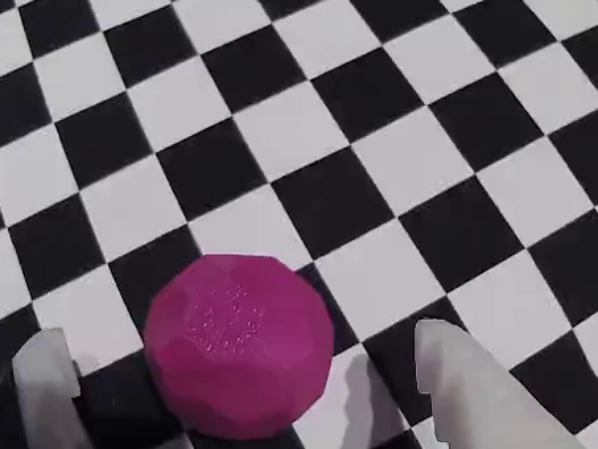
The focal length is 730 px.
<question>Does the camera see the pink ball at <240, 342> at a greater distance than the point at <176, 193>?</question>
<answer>No</answer>
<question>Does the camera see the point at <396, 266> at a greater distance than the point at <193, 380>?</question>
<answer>Yes</answer>
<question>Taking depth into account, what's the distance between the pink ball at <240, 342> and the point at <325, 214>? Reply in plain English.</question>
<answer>The distance from the pink ball at <240, 342> to the point at <325, 214> is 4.8 centimeters.</answer>
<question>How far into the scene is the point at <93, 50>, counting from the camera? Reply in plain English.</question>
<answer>The distance from the camera to the point at <93, 50> is 17.3 centimeters.</answer>
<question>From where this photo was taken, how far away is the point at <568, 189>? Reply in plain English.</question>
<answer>In camera coordinates, the point at <568, 189> has a depth of 15.3 centimeters.</answer>
